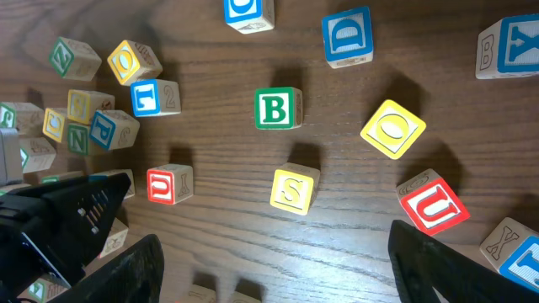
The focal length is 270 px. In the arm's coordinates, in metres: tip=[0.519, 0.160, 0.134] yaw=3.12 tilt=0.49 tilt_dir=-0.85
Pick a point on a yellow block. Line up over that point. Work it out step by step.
Yellow block: pixel (292, 189)
Where the gripper would land: (325, 181)
Gap right in the picture ~ -0.020 m
Gap up in the picture ~ -0.002 m
Picture right, in the arm's axes = (cos(yaw), sin(yaw)) = (cos(3.12), sin(3.12)) = (-1.000, 0.022)
Picture up, in the arm's axes = (-sin(yaw), cos(yaw)) = (-0.022, -1.000)
Move = gap right * picture right + gap up * picture up = -0.020 * (-1.000, 0.022) + (-0.002) * (-0.022, -1.000) = (0.020, 0.002) m
Target = tip + move = (0.519, 0.160) + (0.020, 0.002) = (0.539, 0.162) m
Length of the move = sqrt(0.020**2 + 0.002**2) = 0.02010 m
Lined up already (within 0.02 m)? 0.02010 >= 0.02, so no
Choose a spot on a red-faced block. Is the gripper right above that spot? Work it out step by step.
Red-faced block: pixel (434, 209)
Where the gripper would land: (325, 181)
Gap right in the picture ~ 0.073 m
Gap up in the picture ~ -0.008 m
Picture right, in the arm's axes = (cos(yaw), sin(yaw)) = (cos(3.12), sin(3.12)) = (-1.000, 0.022)
Picture up, in the arm's axes = (-sin(yaw), cos(yaw)) = (-0.022, -1.000)
Move = gap right * picture right + gap up * picture up = 0.073 * (-1.000, 0.022) + (-0.008) * (-0.022, -1.000) = (-0.073, 0.010) m
Target = tip + move = (0.519, 0.160) + (-0.073, 0.010) = (0.446, 0.170) m
Length of the move = sqrt((-0.073)**2 + 0.010**2) = 0.074 m
Lined up (within 0.02 m)? 0.074 >= 0.02, so no
